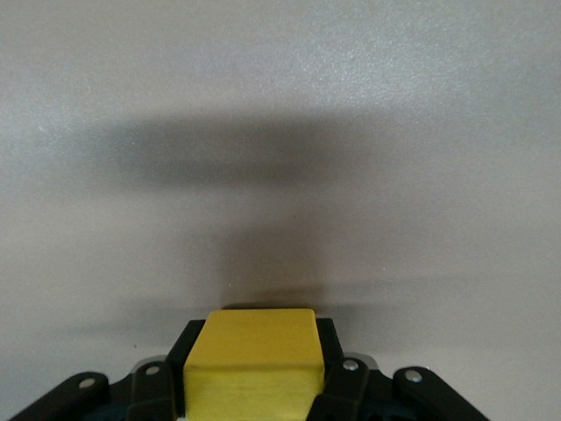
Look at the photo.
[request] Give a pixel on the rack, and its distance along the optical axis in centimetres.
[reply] not found
[request] does the point at 179,243 exceed 9 cm in distance from the camera
Answer yes or no.
[reply] yes
